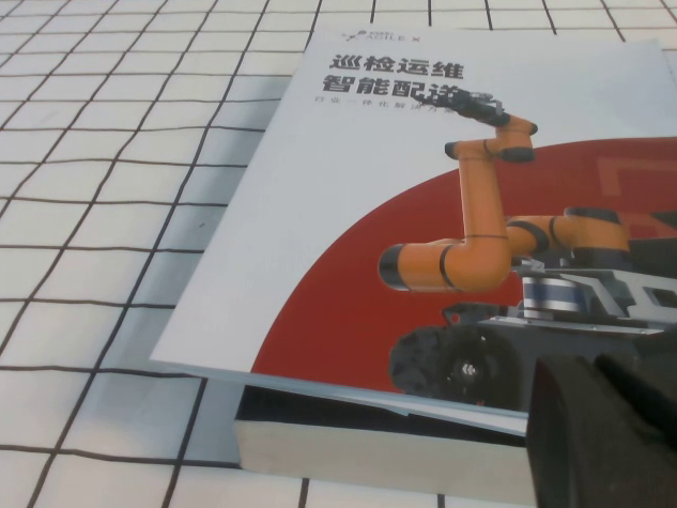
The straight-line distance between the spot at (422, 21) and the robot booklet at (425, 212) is 32 cm.
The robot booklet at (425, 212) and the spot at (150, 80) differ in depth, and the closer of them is the robot booklet at (425, 212).
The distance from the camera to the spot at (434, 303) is 23 cm.
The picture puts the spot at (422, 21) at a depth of 53 cm.
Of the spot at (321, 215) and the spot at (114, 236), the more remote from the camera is the spot at (114, 236).
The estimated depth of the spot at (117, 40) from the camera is 54 cm.
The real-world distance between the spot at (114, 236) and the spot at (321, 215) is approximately 14 cm.
